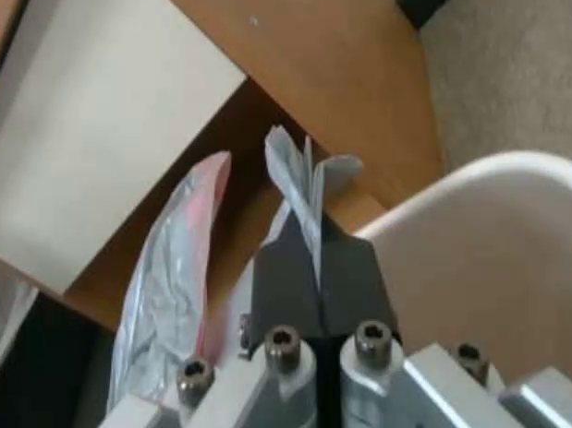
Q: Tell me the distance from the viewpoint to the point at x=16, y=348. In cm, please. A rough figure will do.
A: 58 cm
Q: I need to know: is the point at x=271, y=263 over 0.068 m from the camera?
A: yes
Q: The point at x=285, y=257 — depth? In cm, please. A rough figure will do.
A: 13 cm
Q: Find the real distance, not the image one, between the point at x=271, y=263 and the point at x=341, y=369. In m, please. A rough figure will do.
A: 0.03 m
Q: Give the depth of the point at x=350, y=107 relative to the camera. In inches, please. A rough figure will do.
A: 17 in
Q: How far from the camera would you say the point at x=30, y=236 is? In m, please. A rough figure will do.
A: 0.49 m
